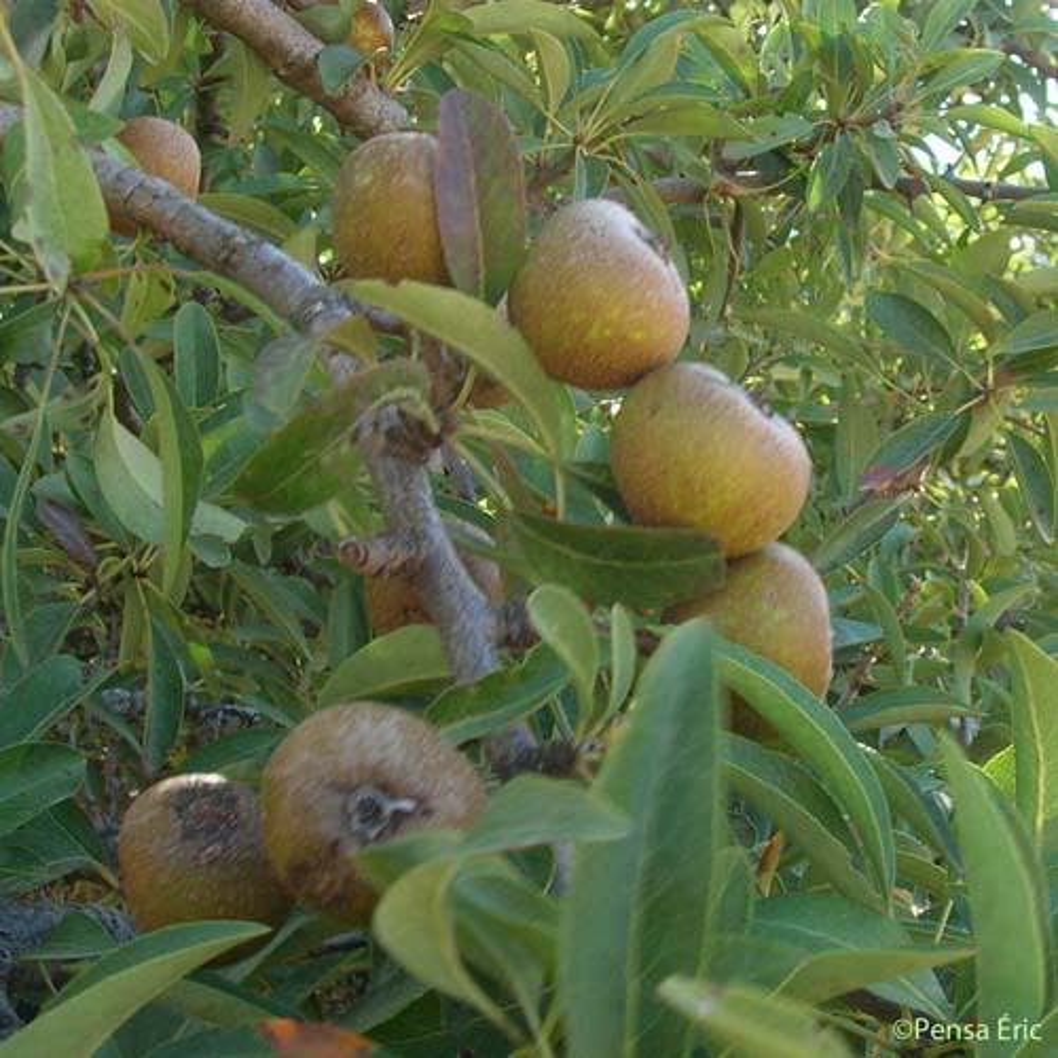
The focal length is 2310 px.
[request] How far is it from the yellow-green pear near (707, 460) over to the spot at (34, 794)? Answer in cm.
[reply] My estimate is 14.2 cm.
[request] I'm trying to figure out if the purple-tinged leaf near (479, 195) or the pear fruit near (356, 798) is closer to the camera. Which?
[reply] Pretty sure it's the pear fruit.
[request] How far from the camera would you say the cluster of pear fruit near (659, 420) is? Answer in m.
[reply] Maybe 0.402 m.
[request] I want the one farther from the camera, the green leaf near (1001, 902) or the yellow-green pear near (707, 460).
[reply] The farther one is the yellow-green pear.
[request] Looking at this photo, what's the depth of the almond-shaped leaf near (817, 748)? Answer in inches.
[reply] Estimated at 15.1 in.
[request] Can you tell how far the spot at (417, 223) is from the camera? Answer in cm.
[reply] It's roughly 41.3 cm from the lens.
